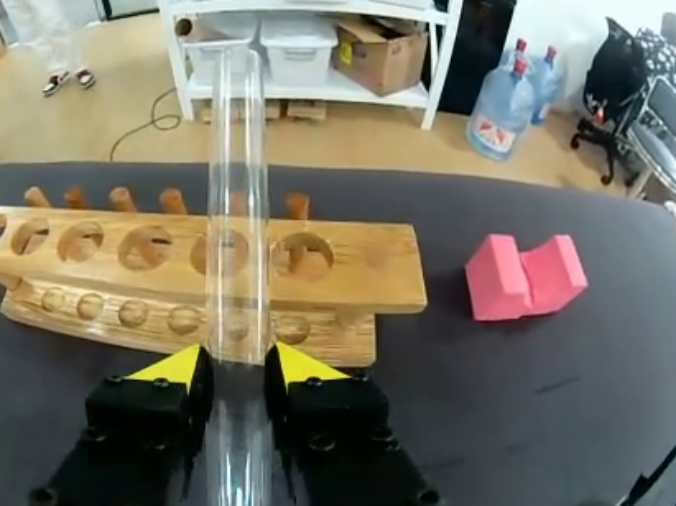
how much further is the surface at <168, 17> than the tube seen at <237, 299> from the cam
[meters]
0.881 meters
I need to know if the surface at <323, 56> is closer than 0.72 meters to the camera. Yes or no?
no
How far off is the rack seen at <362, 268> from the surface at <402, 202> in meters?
0.148 meters
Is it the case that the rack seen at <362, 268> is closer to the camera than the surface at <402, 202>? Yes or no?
yes
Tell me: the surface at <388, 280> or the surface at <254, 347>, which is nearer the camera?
the surface at <254, 347>
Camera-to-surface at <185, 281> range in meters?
0.112 meters
